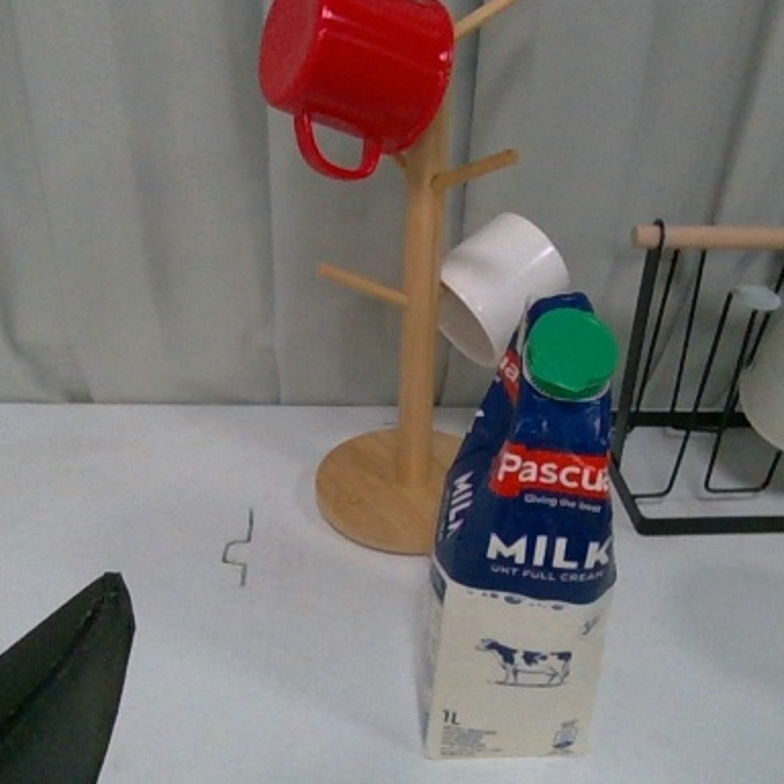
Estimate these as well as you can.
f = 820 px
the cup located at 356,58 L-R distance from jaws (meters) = left: 0.017
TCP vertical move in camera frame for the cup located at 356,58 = up
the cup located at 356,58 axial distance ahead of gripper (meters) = 0.312
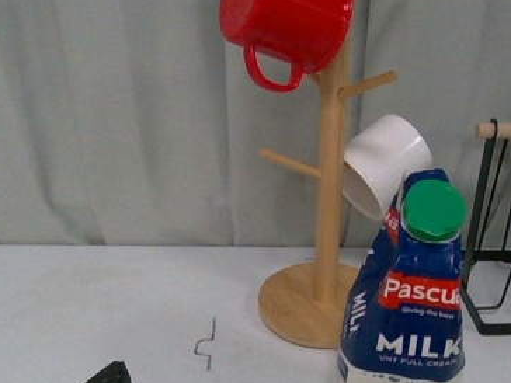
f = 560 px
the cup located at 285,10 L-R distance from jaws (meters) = left: 0.017
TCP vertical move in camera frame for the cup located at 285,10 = up
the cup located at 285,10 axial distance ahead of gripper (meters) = 0.312
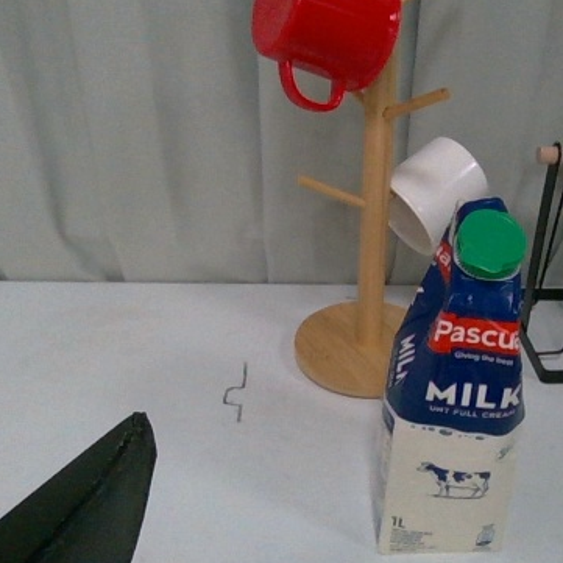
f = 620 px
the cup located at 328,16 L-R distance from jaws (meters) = left: 0.015
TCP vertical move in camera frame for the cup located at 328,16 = up
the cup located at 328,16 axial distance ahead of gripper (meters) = 0.313
